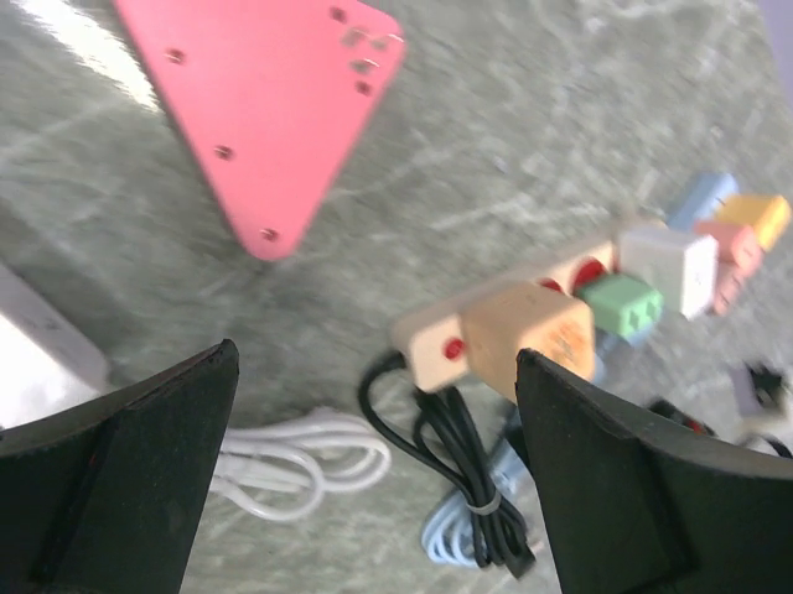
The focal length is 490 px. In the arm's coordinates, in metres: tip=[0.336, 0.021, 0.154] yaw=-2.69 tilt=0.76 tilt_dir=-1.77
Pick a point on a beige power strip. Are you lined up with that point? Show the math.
Beige power strip: at (475, 331)
Spot straight below the gripper: (256, 264)
Gap right in the picture ≈ 0.122 m
Gap up in the picture ≈ -0.047 m
Picture right, in the arm's axes = (cos(yaw), sin(yaw)) = (cos(-2.69), sin(-2.69)) = (-0.900, -0.436)
Picture up, in the arm's axes = (-sin(yaw), cos(yaw)) = (0.436, -0.900)
Move = gap right * picture right + gap up * picture up = 0.122 * (-0.900, -0.436) + (-0.047) * (0.436, -0.900) = (-0.130, -0.011) m
Goal = tip + move = (0.336, 0.021) + (-0.130, -0.011) = (0.206, 0.010) m
Distance to move = sqrt((-0.130)^2 + (-0.011)^2) = 0.130 m
Lined up (within 0.02 m)? 0.130 >= 0.02, so no
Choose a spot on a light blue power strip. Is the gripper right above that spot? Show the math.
Light blue power strip: at (447, 537)
Spot straight below the gripper: (256, 264)
Gap right in the picture ≈ 0.140 m
Gap up in the picture ≈ -0.248 m
Picture right, in the arm's axes = (cos(yaw), sin(yaw)) = (cos(-2.69), sin(-2.69)) = (-0.900, -0.436)
Picture up, in the arm's axes = (-sin(yaw), cos(yaw)) = (0.436, -0.900)
Move = gap right * picture right + gap up * picture up = 0.140 * (-0.900, -0.436) + (-0.248) * (0.436, -0.900) = (-0.234, 0.162) m
Goal = tip + move = (0.336, 0.021) + (-0.234, 0.162) = (0.102, 0.183) m
Distance to move = sqrt((-0.234)^2 + 0.162^2) = 0.285 m
Lined up (within 0.02 m)? 0.285 >= 0.02, so no
